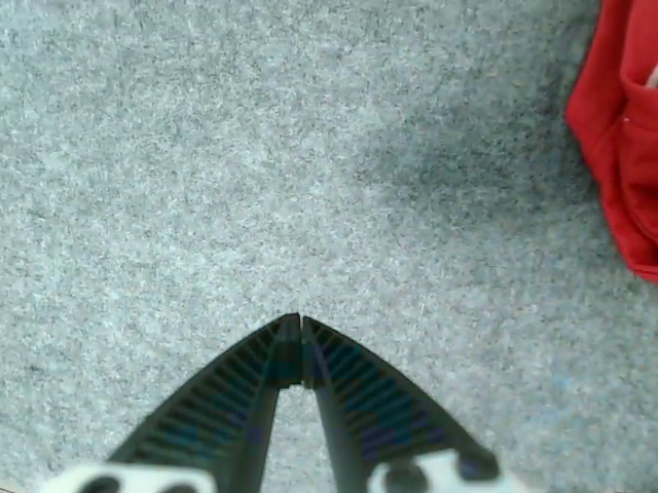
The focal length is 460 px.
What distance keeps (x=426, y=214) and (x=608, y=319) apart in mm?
79

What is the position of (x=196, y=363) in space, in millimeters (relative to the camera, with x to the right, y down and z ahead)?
(-61, 55, 220)

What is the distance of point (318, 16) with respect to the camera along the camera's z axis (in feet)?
0.580

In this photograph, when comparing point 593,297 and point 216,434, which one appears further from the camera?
point 593,297

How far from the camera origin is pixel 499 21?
164 mm

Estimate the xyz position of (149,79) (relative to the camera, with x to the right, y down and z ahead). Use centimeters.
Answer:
(-7.4, -7.1, 19.5)

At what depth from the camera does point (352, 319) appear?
199mm

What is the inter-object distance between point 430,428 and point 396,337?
0.378 ft

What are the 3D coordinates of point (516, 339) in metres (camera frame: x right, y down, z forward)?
(0.076, 0.037, 0.186)

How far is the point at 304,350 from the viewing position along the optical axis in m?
0.115

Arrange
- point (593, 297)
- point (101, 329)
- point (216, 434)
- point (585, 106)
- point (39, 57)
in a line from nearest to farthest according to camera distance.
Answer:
point (216, 434) → point (585, 106) → point (593, 297) → point (39, 57) → point (101, 329)

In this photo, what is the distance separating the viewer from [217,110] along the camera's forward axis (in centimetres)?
19.2

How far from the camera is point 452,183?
0.179 meters

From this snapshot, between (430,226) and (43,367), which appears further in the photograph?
(43,367)

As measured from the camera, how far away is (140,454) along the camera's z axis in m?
0.077

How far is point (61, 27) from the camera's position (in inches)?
7.82

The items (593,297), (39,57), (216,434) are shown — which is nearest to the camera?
(216,434)

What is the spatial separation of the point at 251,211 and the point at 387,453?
0.451 feet

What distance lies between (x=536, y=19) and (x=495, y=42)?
0.049 ft

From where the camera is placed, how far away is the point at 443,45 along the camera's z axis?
170mm

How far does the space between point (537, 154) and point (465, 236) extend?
0.039 m
